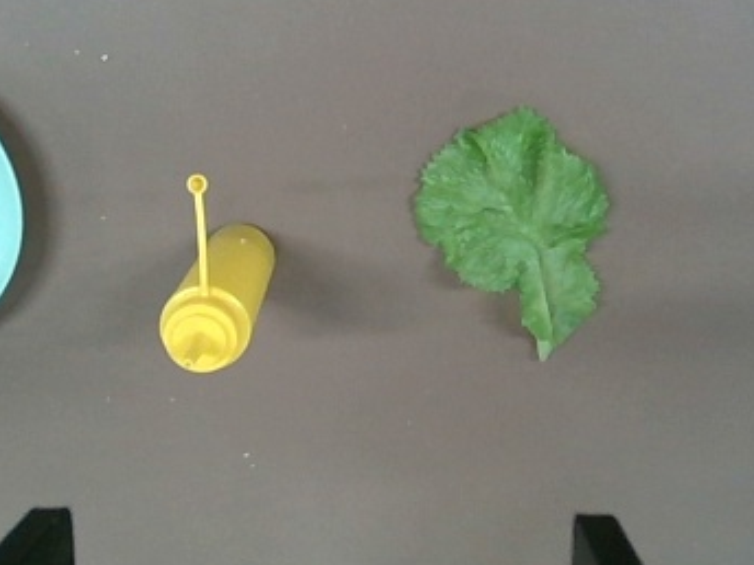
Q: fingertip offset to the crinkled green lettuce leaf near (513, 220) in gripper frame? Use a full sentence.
In the tool frame, the crinkled green lettuce leaf near (513, 220) is offset from the fingertips by 9.8 centimetres right, 1.7 centimetres up and 39.9 centimetres forward.
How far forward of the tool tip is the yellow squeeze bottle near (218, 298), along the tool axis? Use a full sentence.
Along the gripper's pointing direction, the yellow squeeze bottle near (218, 298) lies ahead of the fingertips by 28.0 centimetres.
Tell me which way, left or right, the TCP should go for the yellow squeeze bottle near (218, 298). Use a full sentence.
With respect to the fingers, the yellow squeeze bottle near (218, 298) is located on the left.
